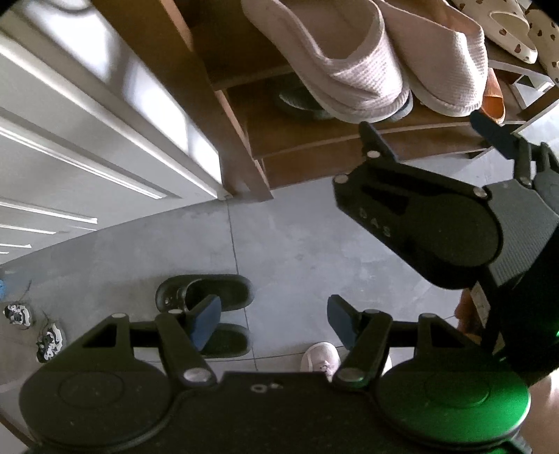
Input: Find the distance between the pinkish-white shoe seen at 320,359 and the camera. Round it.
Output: 59cm
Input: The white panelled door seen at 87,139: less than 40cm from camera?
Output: yes
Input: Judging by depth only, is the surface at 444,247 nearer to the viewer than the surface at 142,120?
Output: yes
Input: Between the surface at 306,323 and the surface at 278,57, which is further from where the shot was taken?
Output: the surface at 306,323
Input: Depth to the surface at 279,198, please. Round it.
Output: 62cm
